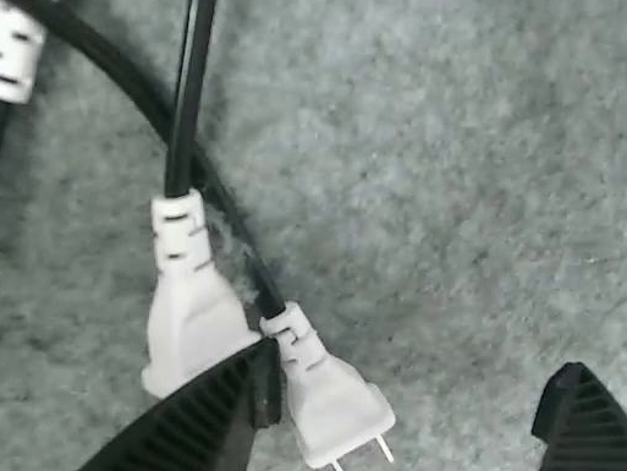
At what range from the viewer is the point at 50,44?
10.1 cm

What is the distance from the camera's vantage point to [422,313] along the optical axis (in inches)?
5.76

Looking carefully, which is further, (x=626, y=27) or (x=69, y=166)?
(x=626, y=27)

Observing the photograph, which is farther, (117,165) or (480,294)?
(480,294)

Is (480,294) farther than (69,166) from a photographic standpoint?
Yes

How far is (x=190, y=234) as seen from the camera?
11.3 cm

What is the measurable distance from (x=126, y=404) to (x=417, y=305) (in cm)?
7.7

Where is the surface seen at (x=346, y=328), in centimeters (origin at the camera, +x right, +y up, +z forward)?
(0.9, -2.4, 14.2)

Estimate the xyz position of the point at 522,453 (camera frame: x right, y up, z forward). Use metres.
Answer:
(0.068, -0.071, 0.178)

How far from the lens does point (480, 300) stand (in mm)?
150

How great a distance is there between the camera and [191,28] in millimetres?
102

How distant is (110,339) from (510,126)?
0.347ft

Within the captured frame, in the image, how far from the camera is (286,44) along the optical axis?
112 millimetres

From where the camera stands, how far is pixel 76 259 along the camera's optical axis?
11.7 centimetres

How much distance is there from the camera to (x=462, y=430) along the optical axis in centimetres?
16.7

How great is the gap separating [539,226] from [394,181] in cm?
4.5

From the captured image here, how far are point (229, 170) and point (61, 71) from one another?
36 millimetres

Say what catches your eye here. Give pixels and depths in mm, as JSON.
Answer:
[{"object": "loose two-prong plug", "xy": [333, 409], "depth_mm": 132}]
